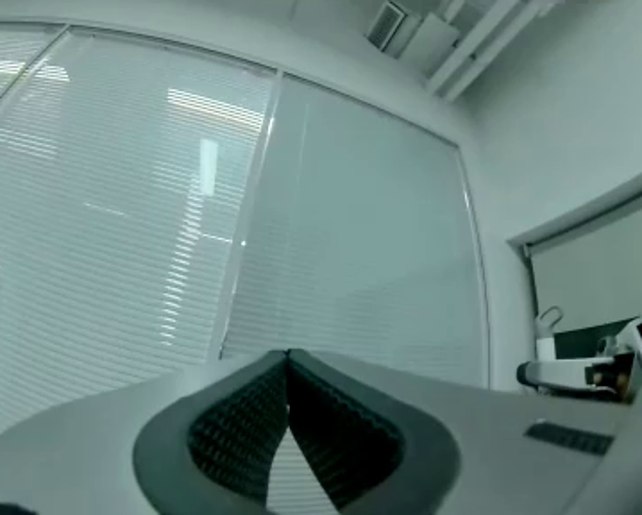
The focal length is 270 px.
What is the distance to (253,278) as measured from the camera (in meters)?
0.817

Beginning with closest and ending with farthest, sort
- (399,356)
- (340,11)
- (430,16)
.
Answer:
(399,356)
(430,16)
(340,11)

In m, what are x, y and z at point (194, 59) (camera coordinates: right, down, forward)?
(-0.554, -0.886, 0.933)

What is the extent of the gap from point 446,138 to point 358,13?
127.4 centimetres

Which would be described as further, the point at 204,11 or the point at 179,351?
the point at 204,11

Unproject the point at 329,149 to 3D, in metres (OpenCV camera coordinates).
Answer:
(0.044, -0.459, 1.089)

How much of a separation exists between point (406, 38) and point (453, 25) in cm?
31.6

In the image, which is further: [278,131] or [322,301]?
[278,131]

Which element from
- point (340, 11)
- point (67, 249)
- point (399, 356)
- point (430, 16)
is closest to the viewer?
point (67, 249)

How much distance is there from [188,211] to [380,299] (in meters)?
0.726

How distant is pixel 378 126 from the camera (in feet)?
4.127

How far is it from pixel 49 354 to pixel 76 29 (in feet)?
4.777

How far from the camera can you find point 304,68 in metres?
1.159

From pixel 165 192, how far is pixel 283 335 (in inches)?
23.23

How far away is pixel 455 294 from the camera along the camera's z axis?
1.139m

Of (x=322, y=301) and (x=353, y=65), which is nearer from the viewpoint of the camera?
(x=322, y=301)

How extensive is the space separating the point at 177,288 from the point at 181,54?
3.453 ft

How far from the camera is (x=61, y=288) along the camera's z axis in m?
0.559

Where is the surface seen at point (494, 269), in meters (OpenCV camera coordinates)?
(0.878, 0.073, 1.275)

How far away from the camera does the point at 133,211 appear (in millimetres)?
699

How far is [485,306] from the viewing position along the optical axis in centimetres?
119.1

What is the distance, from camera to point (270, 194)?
92.0 cm

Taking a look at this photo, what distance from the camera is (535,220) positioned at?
4.050 feet
